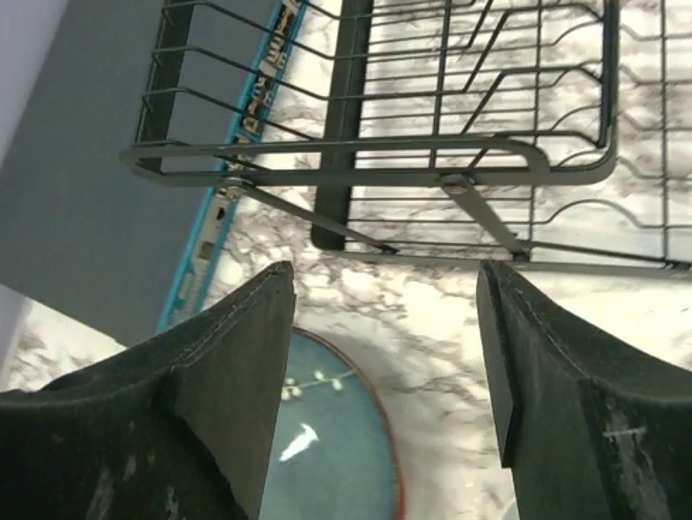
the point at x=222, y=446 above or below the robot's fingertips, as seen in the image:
below
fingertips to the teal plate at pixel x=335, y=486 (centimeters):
31.1
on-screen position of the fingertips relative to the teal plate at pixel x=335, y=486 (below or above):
above
